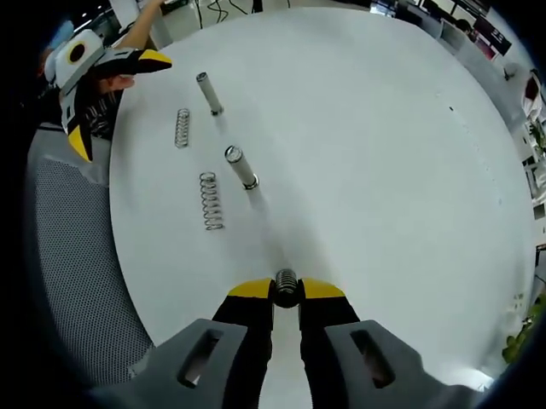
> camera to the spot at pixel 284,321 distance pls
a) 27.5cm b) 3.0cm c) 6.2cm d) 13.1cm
d
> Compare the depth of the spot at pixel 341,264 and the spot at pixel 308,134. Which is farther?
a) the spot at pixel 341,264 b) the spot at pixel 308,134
b
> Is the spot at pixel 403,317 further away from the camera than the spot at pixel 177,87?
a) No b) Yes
a
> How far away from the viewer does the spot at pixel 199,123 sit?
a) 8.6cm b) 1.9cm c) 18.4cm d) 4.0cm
c
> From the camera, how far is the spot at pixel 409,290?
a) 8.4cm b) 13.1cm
b
